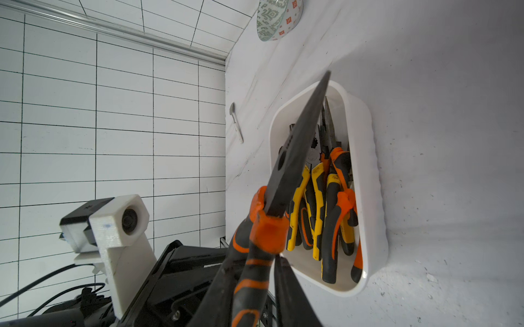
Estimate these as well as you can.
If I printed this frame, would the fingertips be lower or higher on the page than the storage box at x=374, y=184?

lower

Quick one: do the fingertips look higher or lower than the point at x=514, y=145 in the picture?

lower

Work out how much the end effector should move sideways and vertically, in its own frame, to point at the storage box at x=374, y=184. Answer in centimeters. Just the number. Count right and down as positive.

(13.7, 2.7)

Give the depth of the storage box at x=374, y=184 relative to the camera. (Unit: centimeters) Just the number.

21.3

